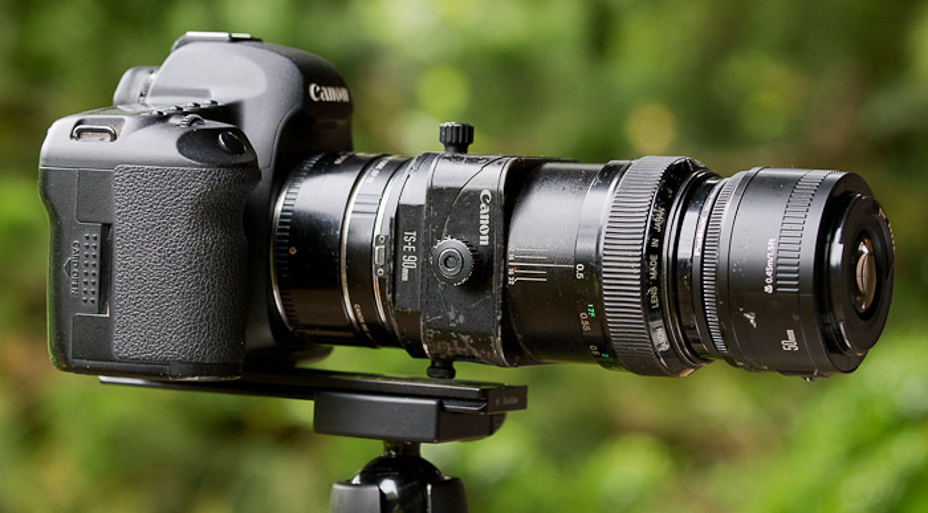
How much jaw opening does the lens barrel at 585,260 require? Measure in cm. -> 6.6 centimeters
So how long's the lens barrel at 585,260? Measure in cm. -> 20.5 centimeters
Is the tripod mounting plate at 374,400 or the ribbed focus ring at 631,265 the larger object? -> the tripod mounting plate
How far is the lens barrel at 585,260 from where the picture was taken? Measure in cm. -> 65.2 centimeters
